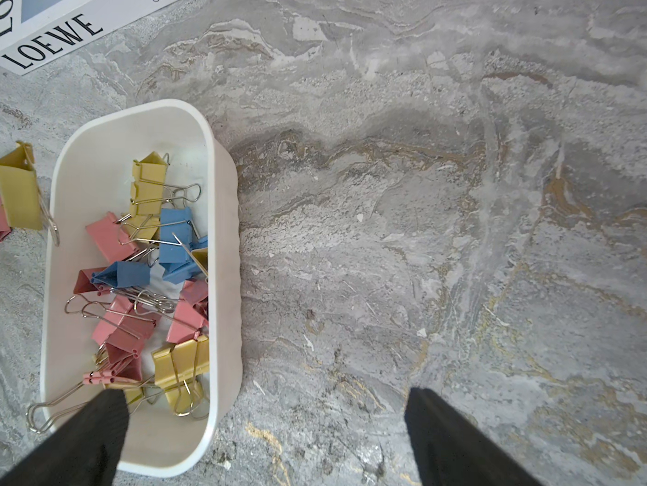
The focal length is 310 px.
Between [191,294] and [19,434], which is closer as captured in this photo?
[191,294]

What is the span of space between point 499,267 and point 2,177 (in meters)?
0.32

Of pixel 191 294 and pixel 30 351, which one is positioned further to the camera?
pixel 30 351

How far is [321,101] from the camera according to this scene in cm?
26.0

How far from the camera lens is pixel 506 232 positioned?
9.11 inches

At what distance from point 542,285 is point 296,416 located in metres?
0.19

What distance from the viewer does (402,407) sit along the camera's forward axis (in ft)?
0.77

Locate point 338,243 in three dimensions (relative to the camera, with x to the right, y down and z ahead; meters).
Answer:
(0.009, -0.001, 0.249)

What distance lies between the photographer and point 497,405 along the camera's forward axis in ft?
0.74

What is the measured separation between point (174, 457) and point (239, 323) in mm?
93

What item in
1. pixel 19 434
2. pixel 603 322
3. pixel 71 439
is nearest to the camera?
pixel 71 439

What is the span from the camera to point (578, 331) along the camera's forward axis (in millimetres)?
222

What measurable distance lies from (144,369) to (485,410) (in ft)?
0.88

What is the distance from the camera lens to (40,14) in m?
0.29

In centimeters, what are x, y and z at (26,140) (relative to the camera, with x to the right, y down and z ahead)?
(-37.9, -12.2, 32.8)

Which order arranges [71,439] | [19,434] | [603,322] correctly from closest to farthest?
[71,439] → [603,322] → [19,434]

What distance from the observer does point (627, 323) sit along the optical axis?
0.716 ft

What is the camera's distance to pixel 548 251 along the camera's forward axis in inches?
8.93

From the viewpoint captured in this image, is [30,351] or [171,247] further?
[30,351]

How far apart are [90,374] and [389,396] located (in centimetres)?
23.4

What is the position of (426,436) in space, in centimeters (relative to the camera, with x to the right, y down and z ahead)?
(2.8, 5.1, 9.6)

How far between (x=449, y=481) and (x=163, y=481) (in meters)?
0.28

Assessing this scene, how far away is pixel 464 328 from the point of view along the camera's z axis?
0.759 ft
